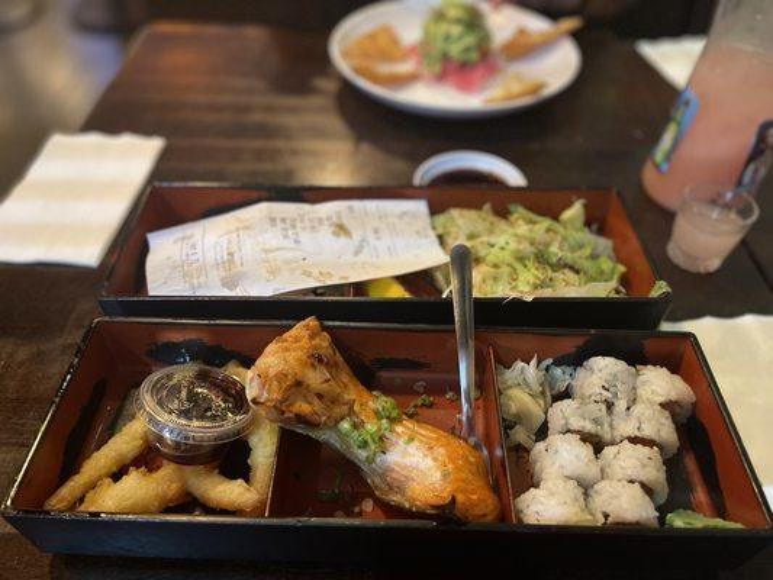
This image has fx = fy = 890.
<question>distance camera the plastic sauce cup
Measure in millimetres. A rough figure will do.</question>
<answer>In this image, the depth of the plastic sauce cup is roughly 445 mm.</answer>
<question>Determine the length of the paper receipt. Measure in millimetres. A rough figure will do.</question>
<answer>Measured along its longest side, the paper receipt is about 175 mm.</answer>
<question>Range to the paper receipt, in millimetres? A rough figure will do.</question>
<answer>The paper receipt lies at roughly 542 mm from the camera.</answer>
